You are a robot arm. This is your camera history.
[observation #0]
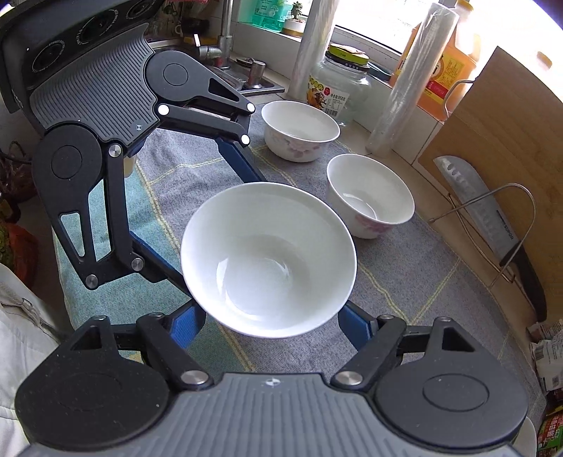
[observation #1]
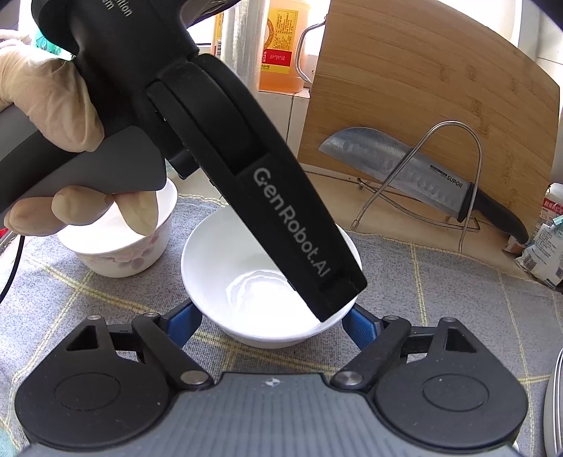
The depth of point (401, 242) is 266 millimetres.
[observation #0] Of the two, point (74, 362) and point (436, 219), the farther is point (436, 219).
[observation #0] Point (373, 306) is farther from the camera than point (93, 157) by 135 millimetres.
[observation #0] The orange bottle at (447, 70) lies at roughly 293 millimetres from the camera.
